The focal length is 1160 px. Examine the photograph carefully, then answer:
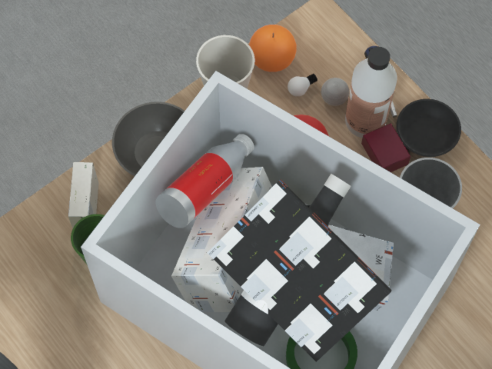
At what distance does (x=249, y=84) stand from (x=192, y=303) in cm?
41.4

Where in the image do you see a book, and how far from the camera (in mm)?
(299, 270), 1439 mm

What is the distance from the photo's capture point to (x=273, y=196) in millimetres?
1429

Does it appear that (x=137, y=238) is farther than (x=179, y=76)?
No

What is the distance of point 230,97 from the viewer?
155.7 cm

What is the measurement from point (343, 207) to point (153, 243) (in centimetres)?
27.8

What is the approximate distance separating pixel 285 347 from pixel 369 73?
39.7 centimetres

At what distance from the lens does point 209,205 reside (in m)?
1.57

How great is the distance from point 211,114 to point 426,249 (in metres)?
0.35

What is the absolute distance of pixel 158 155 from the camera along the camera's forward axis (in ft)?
4.92

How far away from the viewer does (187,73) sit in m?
2.52

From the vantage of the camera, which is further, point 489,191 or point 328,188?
point 489,191

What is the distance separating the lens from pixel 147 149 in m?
1.74

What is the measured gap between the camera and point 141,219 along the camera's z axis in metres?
1.56

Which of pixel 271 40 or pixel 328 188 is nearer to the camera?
pixel 328 188

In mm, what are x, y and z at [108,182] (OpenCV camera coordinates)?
(-204, -3, 1724)

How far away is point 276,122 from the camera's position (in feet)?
5.04

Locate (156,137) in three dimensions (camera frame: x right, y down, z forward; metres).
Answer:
(-0.135, -0.070, 1.749)
